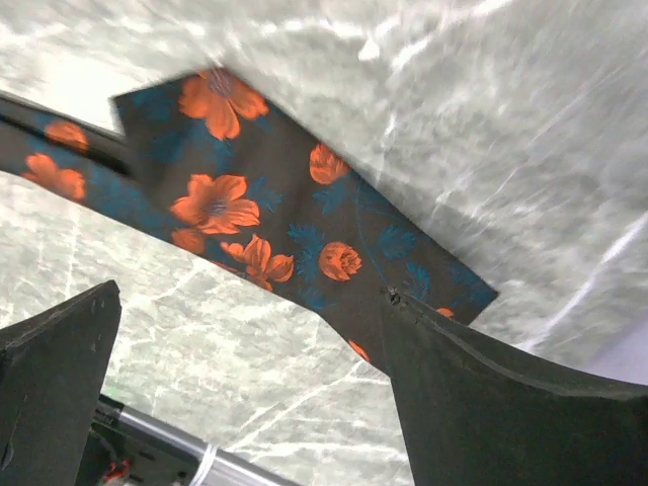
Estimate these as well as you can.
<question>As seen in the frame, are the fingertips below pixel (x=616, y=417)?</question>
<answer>No.</answer>
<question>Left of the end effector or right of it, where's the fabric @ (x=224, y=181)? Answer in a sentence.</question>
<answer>For alignment with the fabric @ (x=224, y=181), the direction of travel is left.</answer>
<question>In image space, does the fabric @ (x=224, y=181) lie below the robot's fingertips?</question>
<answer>No.</answer>
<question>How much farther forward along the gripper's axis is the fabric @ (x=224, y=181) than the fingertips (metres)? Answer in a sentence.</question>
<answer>In the pointing direction, the distance still to close between the jaws and the fabric @ (x=224, y=181) is 0.094m.</answer>
